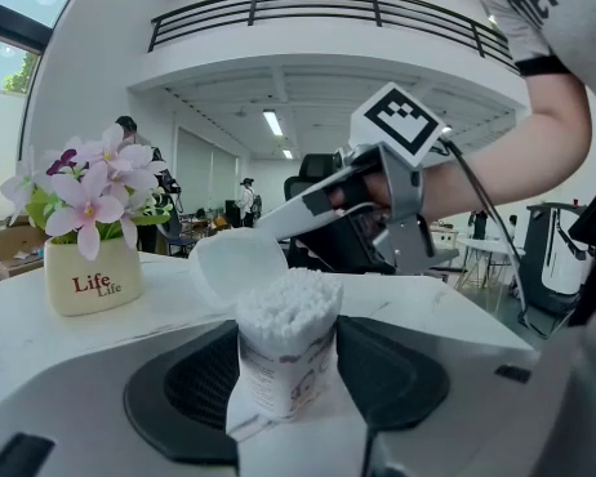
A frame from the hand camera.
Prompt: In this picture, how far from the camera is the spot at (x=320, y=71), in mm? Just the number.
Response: 1959

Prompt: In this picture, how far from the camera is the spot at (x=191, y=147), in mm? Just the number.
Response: 3280

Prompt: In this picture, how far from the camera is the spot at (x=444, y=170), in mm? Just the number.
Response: 138

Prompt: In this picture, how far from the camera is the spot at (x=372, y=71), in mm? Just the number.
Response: 1853

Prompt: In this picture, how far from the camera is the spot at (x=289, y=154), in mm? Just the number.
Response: 4850

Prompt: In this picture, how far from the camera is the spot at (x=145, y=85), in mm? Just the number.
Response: 1572

